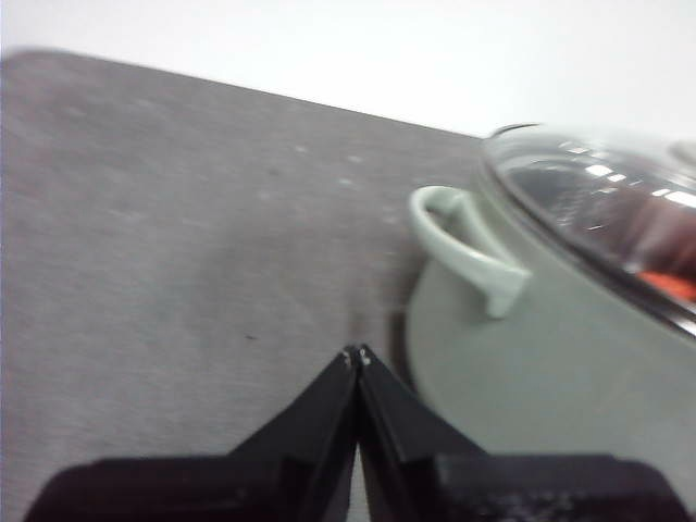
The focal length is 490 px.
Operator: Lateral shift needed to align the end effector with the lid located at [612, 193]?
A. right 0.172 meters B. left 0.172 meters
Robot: A
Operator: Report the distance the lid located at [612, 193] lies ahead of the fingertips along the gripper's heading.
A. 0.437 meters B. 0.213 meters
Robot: B
